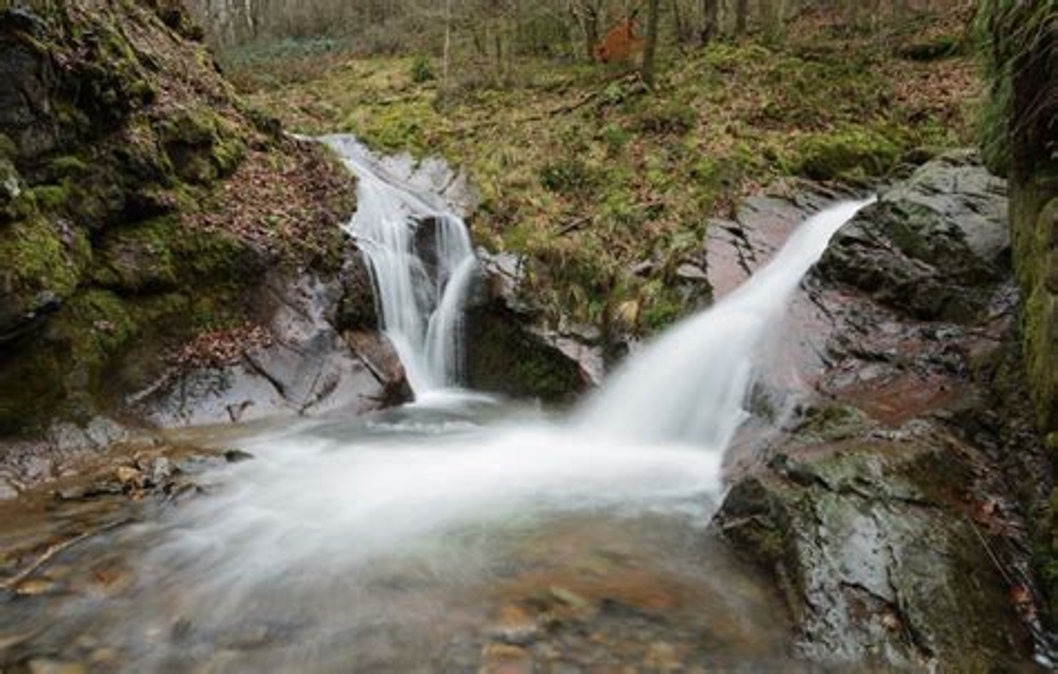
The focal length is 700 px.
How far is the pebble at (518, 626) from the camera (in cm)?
393.2
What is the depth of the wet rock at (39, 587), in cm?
422.3
